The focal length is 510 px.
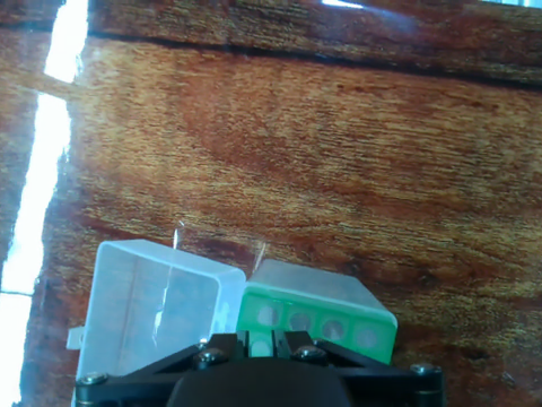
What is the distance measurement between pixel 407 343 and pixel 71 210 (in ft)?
0.94

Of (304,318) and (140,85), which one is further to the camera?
(140,85)

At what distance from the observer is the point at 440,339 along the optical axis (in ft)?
1.32

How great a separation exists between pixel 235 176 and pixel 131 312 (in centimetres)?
13.8

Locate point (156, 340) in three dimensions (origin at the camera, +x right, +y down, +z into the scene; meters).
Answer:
(-0.092, 0.110, 0.412)

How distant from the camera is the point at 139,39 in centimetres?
40.4

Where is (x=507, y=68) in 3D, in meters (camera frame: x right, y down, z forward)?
(0.181, -0.103, 0.392)

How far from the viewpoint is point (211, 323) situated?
39.8 centimetres

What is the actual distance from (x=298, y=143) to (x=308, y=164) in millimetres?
19

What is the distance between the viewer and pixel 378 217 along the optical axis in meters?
0.40

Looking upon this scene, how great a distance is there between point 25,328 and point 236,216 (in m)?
0.20

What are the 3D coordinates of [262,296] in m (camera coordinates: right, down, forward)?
(-0.004, 0.048, 0.263)

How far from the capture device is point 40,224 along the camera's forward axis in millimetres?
414

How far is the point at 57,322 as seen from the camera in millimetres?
416

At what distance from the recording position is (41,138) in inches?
16.18

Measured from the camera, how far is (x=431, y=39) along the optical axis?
393 mm

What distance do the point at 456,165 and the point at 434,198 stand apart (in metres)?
0.03

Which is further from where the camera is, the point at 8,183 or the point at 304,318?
the point at 8,183

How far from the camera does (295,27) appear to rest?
398mm

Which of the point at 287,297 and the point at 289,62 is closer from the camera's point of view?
the point at 287,297

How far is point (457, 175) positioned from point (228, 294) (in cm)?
20.0
